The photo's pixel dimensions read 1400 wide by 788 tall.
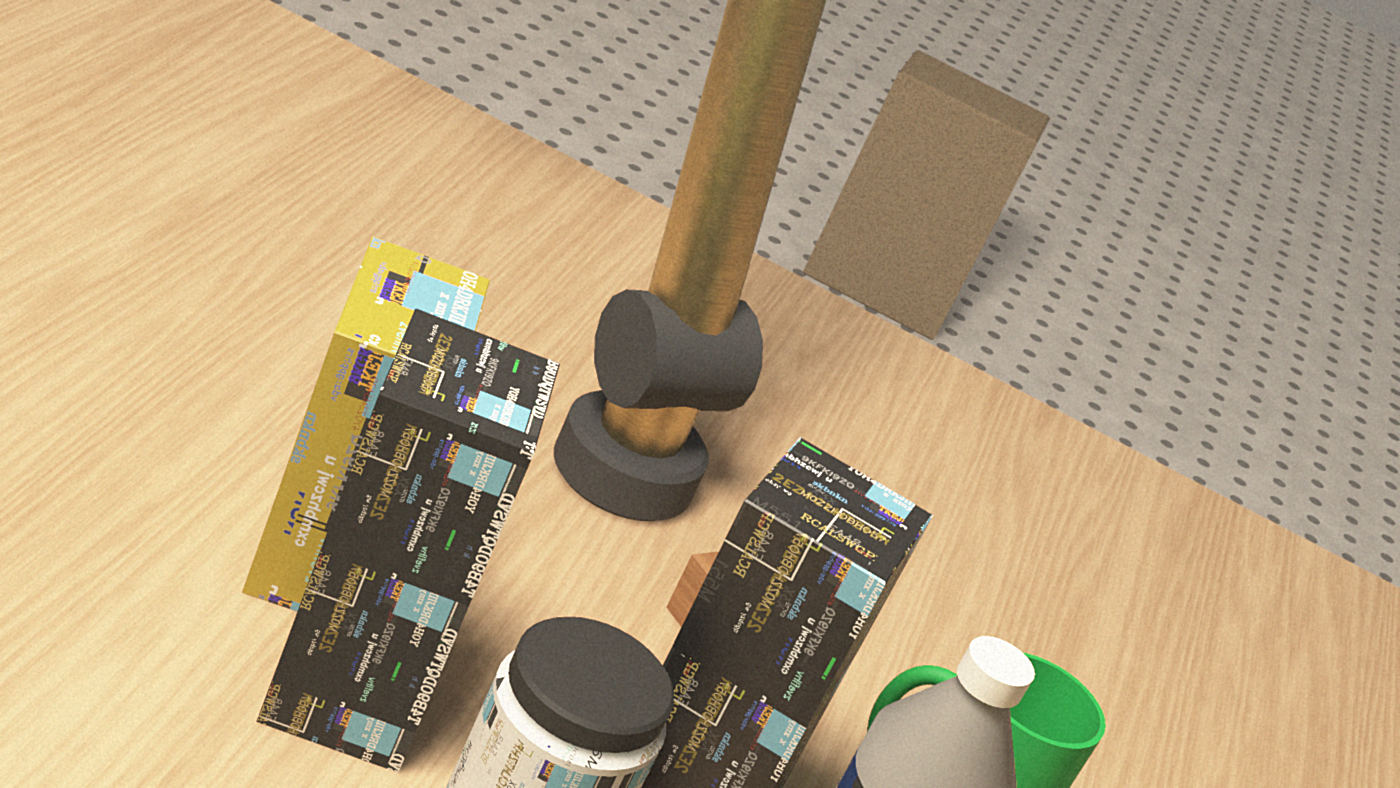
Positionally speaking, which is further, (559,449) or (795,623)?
(559,449)

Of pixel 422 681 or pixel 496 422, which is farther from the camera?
pixel 422 681

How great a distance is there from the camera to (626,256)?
150.3 cm

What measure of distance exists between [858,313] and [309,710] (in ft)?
2.20

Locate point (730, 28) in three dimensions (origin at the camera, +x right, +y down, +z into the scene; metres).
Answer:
(0.016, -0.193, 1.157)

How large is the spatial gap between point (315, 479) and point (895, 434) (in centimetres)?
51.5

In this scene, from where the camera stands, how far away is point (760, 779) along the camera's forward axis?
3.229 ft

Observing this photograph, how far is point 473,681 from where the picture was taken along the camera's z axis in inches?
42.64

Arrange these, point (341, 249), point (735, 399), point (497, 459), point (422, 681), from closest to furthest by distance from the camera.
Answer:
point (497, 459), point (422, 681), point (735, 399), point (341, 249)

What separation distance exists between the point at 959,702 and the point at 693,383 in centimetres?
33.0

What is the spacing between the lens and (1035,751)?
1.04 m

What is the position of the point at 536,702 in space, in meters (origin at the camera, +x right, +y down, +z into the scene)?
(-0.069, 0.130, 0.925)

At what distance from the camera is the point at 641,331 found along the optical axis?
1.20m

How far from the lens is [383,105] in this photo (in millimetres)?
1548

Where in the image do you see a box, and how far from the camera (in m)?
(409, 539), 0.943 m

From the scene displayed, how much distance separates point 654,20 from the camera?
139.85 inches

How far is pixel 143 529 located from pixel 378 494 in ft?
0.67

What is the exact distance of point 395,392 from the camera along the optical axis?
911 mm
